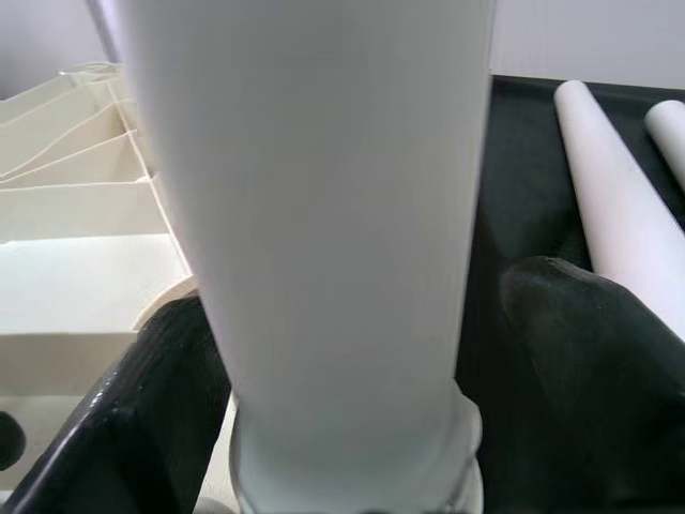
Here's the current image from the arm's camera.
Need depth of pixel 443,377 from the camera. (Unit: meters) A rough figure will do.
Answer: I'd estimate 0.07 m.
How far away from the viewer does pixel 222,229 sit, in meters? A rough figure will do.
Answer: It's roughly 0.06 m from the lens.
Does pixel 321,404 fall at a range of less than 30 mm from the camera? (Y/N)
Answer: N
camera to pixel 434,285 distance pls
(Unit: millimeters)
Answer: I'd estimate 60 mm.
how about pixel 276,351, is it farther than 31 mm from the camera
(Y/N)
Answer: Y
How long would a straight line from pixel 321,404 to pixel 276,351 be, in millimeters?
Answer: Around 11 mm.
